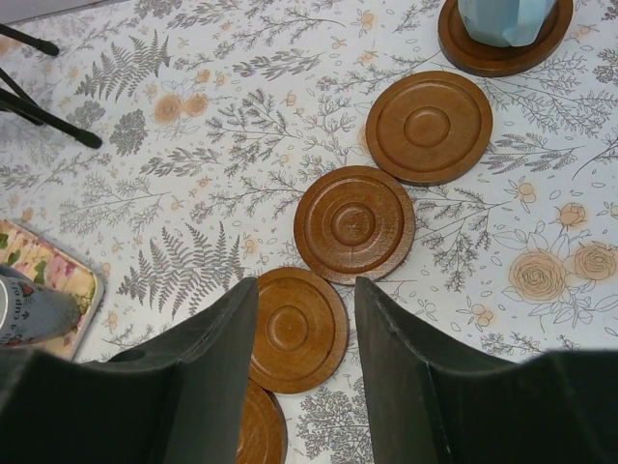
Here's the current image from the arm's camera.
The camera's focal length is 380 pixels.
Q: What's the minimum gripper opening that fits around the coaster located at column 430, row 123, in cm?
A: 10.8
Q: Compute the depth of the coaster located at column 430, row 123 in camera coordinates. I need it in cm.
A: 34.2
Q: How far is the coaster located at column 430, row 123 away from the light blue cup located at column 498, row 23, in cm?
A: 9.0
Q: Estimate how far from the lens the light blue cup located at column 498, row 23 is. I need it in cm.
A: 29.6
